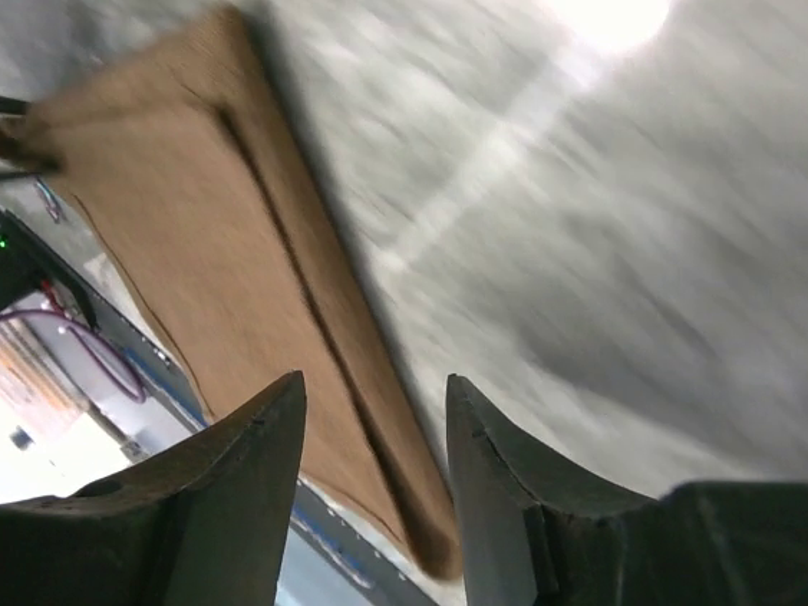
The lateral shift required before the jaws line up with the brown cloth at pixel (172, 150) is 76 millimetres left.
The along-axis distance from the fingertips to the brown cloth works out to 96 millimetres.
